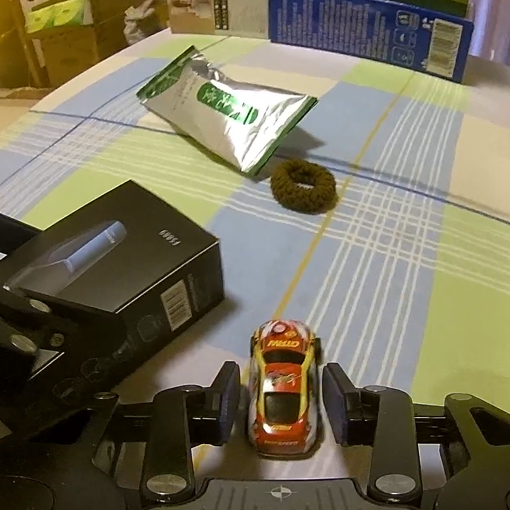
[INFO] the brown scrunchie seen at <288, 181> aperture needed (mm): 46
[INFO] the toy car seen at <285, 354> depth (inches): 5.6
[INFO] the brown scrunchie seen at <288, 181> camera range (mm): 254
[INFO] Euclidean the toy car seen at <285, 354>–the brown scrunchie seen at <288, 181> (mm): 145
